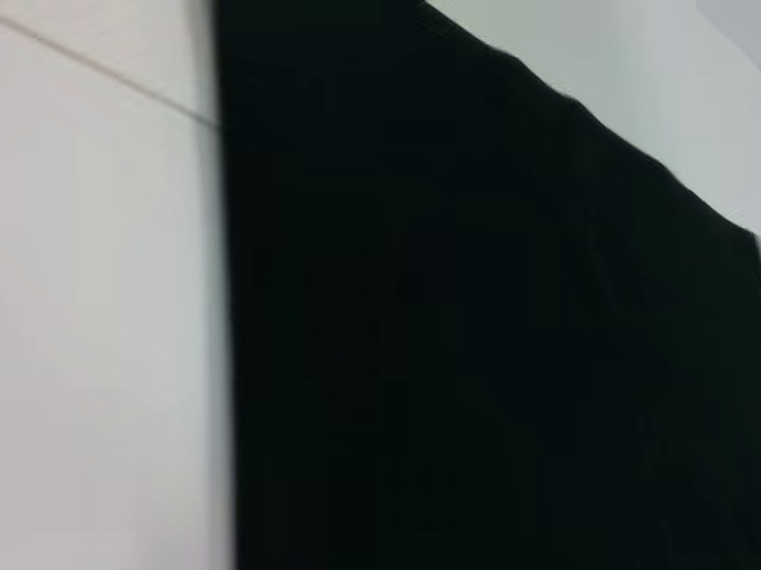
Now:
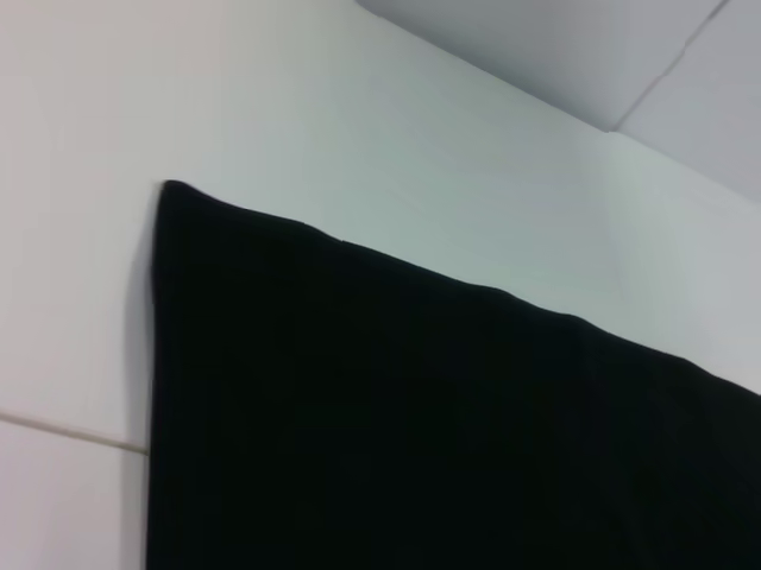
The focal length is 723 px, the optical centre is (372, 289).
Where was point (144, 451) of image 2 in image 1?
[215, 128]
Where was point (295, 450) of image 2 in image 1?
[345, 163]
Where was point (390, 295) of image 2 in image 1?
[426, 43]
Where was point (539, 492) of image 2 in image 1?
[541, 245]
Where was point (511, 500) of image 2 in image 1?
[519, 246]
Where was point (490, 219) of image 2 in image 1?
out of view
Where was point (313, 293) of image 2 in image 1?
[358, 23]
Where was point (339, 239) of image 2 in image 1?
out of view
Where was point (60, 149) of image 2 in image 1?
out of view
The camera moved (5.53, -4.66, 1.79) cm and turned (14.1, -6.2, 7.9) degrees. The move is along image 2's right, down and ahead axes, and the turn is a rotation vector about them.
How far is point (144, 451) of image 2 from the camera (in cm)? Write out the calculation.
Same point in image 1: (215, 128)
Lens distortion: small
With the camera's turn undone = (215, 128) rotated by (-14.1, 6.2, -7.9) degrees = (290, 326)
Parallax in x = 290 - 144 = 146 px
Pixels from centre = 290 - 372 = -82 px
Depth = (focal length * move right - pixels from centre * move ahead) / parallax = (723 * 5.53 - (-82) * 1.79) / 146 = (3998.19 - (-146.78)) / 146 = 4144.97 / 146 = 28.4 cm
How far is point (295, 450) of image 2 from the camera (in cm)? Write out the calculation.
Same point in image 1: (345, 163)
Lens distortion: small
With the camera's turn undone = (345, 163) rotated by (-14.1, 6.2, -7.9) degrees = (419, 341)
Parallax in x = 419 - 295 = 124 px
Pixels from centre = 419 - 372 = 47 px
Depth = (focal length * move right - pixels from centre * move ahead) / parallax = (723 * 5.53 - 47 * 1.79) / 124 = (3998.19 - 84.13) / 124 = 3914.06 / 124 = 31.6 cm
